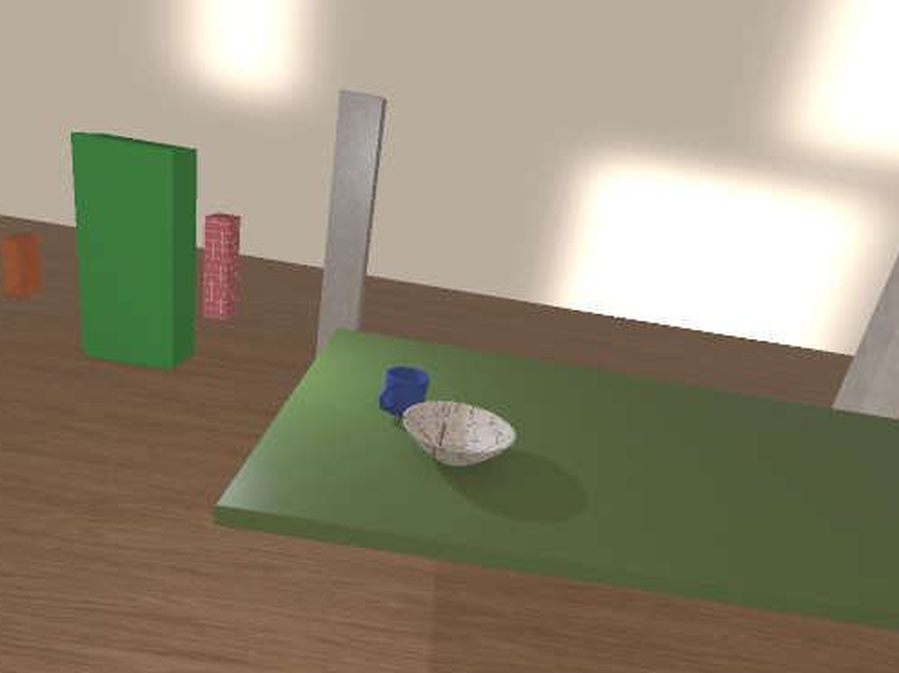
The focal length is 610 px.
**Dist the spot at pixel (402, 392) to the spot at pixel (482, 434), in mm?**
157 millimetres.

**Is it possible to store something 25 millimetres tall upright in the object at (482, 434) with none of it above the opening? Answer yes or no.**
Yes.

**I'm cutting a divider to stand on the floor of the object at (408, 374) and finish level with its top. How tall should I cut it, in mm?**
66 millimetres.

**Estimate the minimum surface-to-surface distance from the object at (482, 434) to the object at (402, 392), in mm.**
46 millimetres.

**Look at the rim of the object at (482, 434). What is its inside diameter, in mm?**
170 millimetres.

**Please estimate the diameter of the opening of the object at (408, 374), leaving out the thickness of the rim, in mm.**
69 millimetres.

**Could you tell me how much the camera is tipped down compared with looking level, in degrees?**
16°.

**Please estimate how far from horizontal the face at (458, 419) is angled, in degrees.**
45°.

